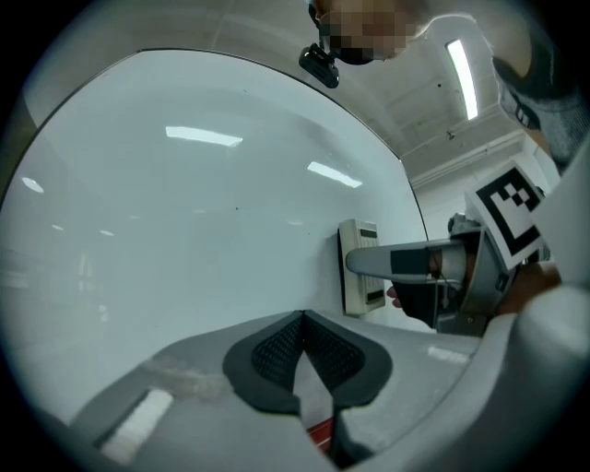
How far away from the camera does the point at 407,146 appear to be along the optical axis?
2.44 m

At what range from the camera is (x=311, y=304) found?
16.4 centimetres

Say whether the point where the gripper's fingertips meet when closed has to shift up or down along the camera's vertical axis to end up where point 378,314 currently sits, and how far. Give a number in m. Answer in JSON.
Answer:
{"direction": "down", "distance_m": 0.100}

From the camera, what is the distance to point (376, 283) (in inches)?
6.96

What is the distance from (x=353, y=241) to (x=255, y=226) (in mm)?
127

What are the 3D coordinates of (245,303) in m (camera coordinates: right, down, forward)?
(-0.051, 0.067, 0.127)

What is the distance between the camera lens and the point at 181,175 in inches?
4.64

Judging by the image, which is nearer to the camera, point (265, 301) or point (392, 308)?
point (265, 301)

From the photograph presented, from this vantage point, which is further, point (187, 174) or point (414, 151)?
point (414, 151)

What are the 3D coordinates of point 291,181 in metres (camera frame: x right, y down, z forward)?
(-0.007, -0.082, 0.195)

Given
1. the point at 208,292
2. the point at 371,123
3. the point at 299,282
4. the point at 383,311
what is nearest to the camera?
the point at 208,292

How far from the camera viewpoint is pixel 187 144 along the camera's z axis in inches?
4.95

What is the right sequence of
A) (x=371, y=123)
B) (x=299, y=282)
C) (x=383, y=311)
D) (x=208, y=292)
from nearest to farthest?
(x=208, y=292) < (x=299, y=282) < (x=383, y=311) < (x=371, y=123)

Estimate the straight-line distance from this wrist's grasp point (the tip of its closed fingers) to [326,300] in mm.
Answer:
82

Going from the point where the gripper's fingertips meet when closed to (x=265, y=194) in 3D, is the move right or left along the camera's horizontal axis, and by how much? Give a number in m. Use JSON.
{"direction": "left", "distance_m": 0.048}

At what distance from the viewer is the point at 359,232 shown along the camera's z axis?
7.14 inches

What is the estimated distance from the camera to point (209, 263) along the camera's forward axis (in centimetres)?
11.9

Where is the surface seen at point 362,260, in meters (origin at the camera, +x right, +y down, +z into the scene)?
(0.077, 0.028, 0.152)

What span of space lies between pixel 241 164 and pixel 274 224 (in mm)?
90

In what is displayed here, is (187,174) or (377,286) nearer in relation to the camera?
(187,174)

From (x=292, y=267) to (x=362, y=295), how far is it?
100 mm

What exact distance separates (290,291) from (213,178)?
158 mm

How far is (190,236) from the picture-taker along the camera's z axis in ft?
0.37

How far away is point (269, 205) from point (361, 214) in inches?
7.58

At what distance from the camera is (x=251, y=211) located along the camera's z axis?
0.501ft

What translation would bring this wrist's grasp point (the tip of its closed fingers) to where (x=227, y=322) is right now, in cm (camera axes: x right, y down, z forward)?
(-7.5, 2.9, 0.4)

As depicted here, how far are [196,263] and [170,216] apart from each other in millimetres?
54
